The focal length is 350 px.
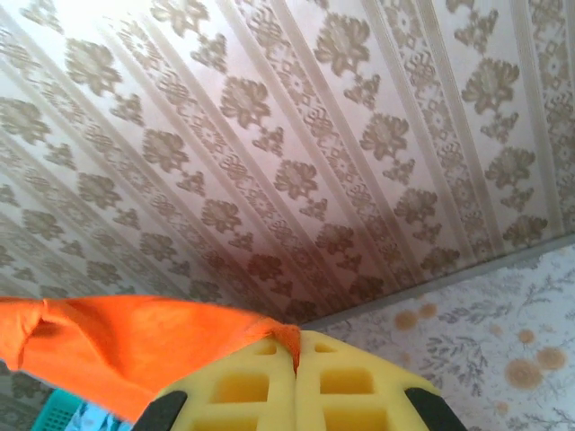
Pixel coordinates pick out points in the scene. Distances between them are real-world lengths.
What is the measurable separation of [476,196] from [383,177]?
0.15 meters

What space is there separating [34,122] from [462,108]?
58.2 centimetres

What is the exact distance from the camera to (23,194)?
0.56m

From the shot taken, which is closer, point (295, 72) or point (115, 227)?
point (295, 72)

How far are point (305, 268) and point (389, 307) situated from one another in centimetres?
16.6

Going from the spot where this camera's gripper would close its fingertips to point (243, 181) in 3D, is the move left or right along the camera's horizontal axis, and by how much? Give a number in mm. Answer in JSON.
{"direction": "left", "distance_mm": 71}

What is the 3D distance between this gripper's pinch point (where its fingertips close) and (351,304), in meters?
0.63

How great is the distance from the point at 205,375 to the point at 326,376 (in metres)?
0.02

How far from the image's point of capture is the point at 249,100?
1.501 feet

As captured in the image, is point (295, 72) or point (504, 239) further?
point (504, 239)

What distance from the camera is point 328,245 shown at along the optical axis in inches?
23.80

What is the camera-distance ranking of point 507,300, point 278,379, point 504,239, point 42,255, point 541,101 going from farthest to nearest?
point 42,255
point 504,239
point 507,300
point 541,101
point 278,379

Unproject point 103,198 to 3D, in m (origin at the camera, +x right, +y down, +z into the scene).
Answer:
(-0.300, -0.026, 0.560)

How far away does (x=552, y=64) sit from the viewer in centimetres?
42.1

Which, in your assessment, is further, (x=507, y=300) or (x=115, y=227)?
(x=115, y=227)

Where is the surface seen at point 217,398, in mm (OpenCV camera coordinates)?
(-14, 35, 67)

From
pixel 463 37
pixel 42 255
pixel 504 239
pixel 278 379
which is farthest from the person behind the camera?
pixel 42 255

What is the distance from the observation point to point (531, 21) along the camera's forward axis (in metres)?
0.40

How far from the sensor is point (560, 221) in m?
0.56

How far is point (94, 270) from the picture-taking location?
26.07 inches

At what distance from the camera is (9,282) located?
2.260 feet

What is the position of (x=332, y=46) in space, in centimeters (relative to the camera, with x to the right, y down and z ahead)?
(5.1, -20.2, 41.6)

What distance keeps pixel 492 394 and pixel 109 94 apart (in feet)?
2.10

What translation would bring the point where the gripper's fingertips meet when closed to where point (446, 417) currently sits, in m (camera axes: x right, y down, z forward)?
(0.023, -0.004, -0.039)

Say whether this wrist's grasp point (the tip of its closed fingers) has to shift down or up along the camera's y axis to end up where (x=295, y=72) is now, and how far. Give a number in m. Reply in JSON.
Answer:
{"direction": "up", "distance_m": 0.214}

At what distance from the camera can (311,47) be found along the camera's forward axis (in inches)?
16.43

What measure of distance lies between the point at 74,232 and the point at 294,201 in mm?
389
